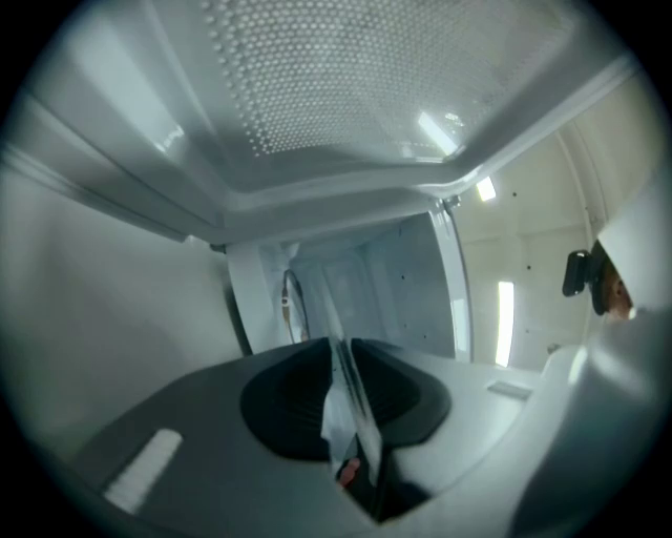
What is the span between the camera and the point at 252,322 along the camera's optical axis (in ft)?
0.398

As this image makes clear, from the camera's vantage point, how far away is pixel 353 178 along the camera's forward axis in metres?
0.104

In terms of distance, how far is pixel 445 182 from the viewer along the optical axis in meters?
0.108

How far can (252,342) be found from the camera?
119 mm

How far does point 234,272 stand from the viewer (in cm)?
11.9

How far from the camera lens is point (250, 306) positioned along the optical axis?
4.78 inches

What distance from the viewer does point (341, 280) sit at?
1.129ft

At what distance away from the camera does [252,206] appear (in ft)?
0.325

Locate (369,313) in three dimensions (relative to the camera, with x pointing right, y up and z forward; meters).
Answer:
(0.072, -0.115, 0.337)

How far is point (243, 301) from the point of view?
120mm

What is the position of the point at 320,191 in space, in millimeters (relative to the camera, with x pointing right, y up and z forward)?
(-11, 48, 103)
